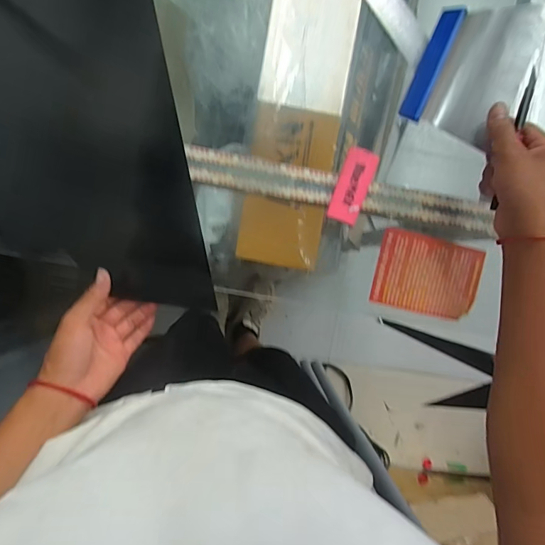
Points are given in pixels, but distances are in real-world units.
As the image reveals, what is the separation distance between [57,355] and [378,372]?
1211 mm

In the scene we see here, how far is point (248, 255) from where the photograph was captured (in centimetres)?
89.6

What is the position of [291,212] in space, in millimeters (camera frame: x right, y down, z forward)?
(42, -129, 849)

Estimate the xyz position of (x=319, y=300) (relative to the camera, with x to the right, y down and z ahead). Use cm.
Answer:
(16.4, 9.7, 137.2)

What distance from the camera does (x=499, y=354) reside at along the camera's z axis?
387 millimetres

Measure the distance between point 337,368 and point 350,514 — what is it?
3.931ft

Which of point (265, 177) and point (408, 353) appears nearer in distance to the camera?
point (265, 177)

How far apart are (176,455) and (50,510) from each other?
77 millimetres

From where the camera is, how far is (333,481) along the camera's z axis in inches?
11.02

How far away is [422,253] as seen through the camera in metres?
0.514

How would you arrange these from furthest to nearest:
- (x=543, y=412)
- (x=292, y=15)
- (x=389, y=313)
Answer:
1. (x=389, y=313)
2. (x=292, y=15)
3. (x=543, y=412)

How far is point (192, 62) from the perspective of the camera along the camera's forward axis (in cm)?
82.5

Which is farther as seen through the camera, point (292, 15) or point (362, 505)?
point (292, 15)

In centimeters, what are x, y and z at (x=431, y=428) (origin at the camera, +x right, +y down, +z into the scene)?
(57.2, 56.2, 140.9)

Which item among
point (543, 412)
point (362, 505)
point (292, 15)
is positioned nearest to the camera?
point (362, 505)

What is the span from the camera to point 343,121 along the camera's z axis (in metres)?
0.818

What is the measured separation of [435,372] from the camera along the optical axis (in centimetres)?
134.6

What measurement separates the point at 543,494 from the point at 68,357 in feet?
1.480

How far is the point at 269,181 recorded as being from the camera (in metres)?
0.495

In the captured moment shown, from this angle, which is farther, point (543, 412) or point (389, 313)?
point (389, 313)

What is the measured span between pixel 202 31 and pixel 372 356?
3.651 ft

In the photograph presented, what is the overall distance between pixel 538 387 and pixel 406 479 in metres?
1.321

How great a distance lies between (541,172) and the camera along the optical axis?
386 millimetres
